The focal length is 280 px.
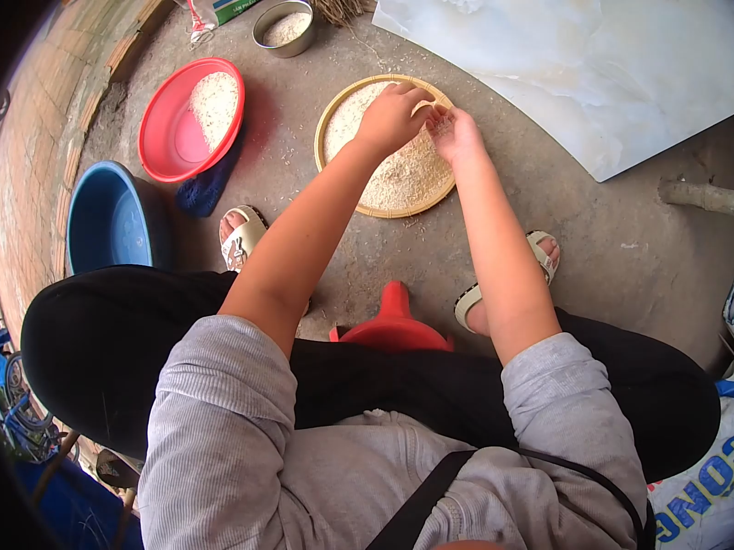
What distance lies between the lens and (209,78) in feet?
1.37

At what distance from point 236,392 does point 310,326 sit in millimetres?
446

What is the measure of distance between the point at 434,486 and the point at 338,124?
1.771ft

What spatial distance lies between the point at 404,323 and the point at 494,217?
21.8cm

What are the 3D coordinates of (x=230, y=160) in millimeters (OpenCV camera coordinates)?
(-284, -229, 497)

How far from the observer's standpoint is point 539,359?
20.9 cm

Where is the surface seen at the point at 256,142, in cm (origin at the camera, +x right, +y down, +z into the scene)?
(-22.9, -26.1, 49.3)

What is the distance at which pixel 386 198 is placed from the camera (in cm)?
49.9

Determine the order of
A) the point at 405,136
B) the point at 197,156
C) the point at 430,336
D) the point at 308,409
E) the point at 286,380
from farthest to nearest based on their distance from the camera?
the point at 197,156 → the point at 430,336 → the point at 405,136 → the point at 308,409 → the point at 286,380

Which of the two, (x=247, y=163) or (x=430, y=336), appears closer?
(x=430, y=336)

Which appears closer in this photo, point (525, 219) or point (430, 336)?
point (430, 336)

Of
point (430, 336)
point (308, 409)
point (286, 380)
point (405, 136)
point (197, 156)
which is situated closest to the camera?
point (286, 380)

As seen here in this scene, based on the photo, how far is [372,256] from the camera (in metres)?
0.54

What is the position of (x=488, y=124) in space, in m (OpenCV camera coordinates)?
(0.224, -0.290, 0.450)

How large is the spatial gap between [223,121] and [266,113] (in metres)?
0.09

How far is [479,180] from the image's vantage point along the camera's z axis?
325 millimetres

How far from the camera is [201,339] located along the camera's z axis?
17.9 cm

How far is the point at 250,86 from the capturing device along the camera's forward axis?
45.8 centimetres

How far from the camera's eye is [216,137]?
46.4 cm

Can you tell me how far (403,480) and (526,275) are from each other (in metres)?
0.24

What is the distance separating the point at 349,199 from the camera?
12.63 inches

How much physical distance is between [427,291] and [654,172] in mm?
686
